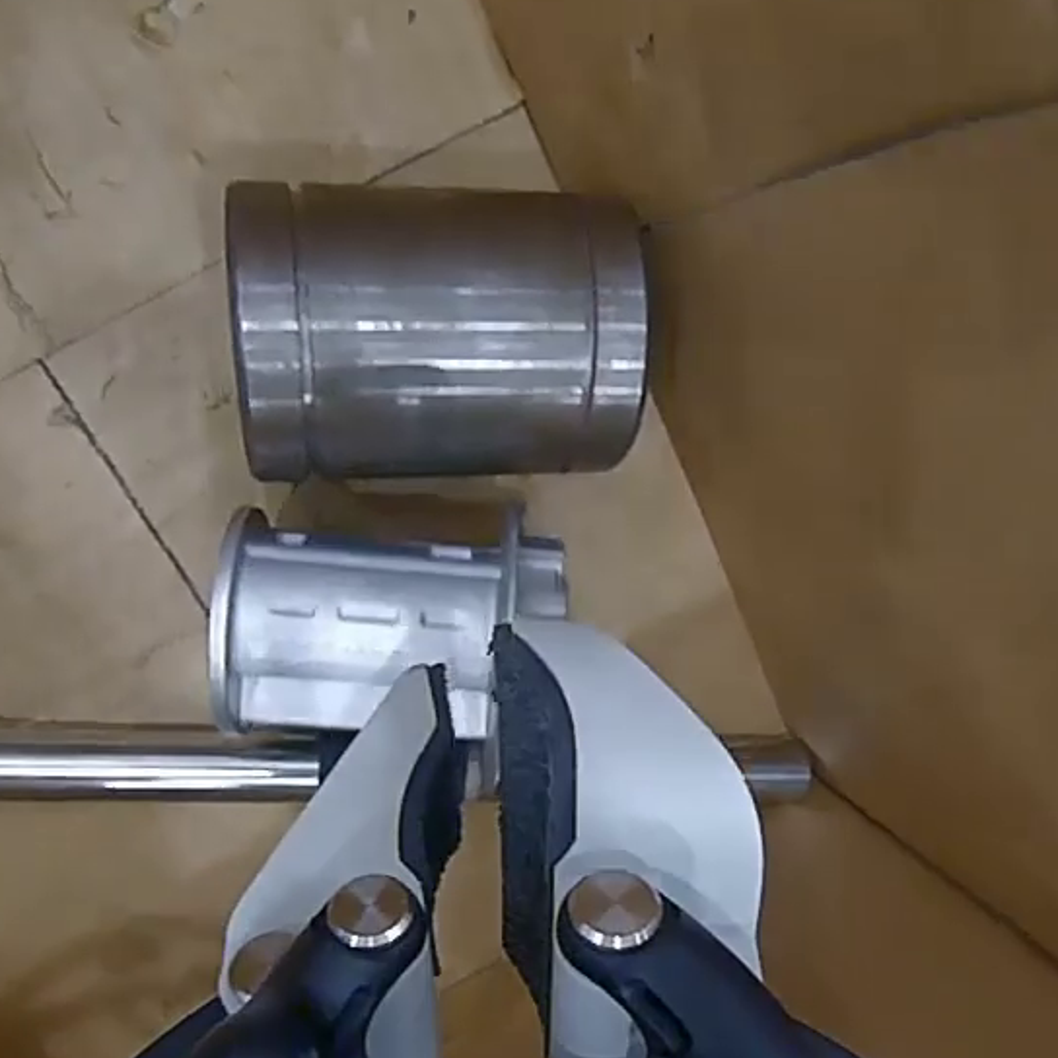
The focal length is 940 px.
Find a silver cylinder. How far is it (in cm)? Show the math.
Location: (415, 333)
Opposite edges: (231, 333), (647, 319)
Size in the image = sqrt((647 - 231)^2 + (333 - 319)^2) = 416 px
Actual size: about 6.8 cm
Distance from the camera = focal length * actual size / size in the image = 940 * 6.8 / 416 = 15.4 cm
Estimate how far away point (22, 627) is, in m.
0.192
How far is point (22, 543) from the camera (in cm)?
18.7
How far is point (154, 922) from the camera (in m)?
0.218
